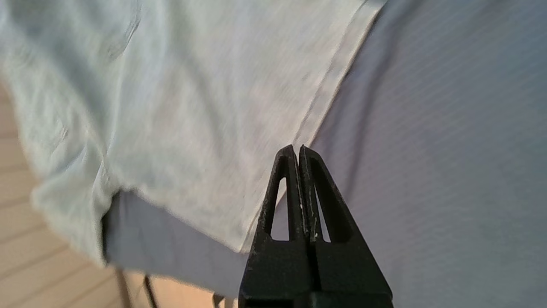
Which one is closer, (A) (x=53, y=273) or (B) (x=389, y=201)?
(B) (x=389, y=201)

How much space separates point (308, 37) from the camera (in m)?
0.258

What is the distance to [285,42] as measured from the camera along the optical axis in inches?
10.50

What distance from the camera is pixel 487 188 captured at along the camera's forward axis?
0.756 ft

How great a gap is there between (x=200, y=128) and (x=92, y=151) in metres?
0.173

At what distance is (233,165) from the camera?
12.62 inches

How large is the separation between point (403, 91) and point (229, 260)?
295 mm

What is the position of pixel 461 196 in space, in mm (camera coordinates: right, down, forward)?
(164, 37, 241)

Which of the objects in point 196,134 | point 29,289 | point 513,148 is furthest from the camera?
point 29,289

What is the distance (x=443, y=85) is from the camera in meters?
0.233

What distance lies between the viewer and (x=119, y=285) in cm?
150.3

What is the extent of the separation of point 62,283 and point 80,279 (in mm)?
79

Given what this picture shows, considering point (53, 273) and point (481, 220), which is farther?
point (53, 273)

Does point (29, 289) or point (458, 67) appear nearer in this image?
point (458, 67)

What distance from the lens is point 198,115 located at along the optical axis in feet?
1.068

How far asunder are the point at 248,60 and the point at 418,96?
0.165 metres

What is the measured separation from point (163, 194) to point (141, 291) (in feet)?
4.858

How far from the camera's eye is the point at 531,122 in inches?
8.23

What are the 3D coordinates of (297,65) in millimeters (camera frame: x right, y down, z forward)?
(22, -87, 268)

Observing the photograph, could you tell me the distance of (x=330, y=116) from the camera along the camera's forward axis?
0.274 m

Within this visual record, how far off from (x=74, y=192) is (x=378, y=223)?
1.470 ft

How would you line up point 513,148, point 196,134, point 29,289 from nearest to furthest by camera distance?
1. point 513,148
2. point 196,134
3. point 29,289

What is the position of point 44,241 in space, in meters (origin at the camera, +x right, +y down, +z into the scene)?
(-0.978, 0.369, 1.164)
